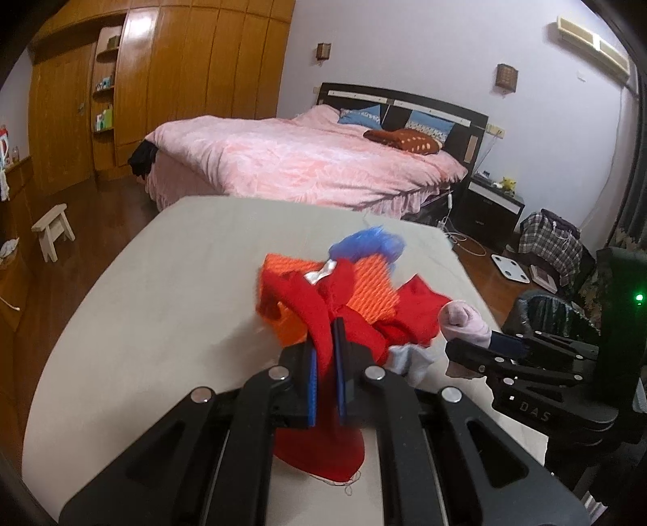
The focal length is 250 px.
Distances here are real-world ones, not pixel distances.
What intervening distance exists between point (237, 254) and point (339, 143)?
1111mm

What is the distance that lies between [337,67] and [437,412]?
10.668 ft

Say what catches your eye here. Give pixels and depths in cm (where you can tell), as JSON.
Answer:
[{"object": "small stool", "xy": [53, 231]}, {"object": "beige table", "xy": [162, 291], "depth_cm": 25.1}, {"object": "nightstand", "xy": [489, 211], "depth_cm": 156.5}, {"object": "red sock", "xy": [324, 324], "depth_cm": 11.0}]

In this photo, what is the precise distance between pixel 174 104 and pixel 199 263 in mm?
2942

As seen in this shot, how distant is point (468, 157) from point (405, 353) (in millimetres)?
2229

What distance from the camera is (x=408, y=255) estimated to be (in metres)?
0.399

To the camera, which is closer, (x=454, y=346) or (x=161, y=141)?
(x=454, y=346)

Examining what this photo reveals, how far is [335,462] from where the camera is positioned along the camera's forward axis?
0.099m

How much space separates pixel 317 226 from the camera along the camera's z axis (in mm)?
425

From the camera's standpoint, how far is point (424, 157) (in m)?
1.439

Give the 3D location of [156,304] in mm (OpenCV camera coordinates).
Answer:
(-192, 45, 233)

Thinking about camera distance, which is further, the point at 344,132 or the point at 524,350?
the point at 344,132

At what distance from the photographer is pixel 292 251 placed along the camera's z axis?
354 mm

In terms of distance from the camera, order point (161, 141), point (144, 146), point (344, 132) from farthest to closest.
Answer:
point (344, 132) > point (144, 146) > point (161, 141)

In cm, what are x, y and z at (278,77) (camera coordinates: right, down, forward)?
(-67.5, -270.3, 278.0)

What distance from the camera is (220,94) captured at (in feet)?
7.756

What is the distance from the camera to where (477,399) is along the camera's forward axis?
193mm

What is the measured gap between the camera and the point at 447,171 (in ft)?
4.722
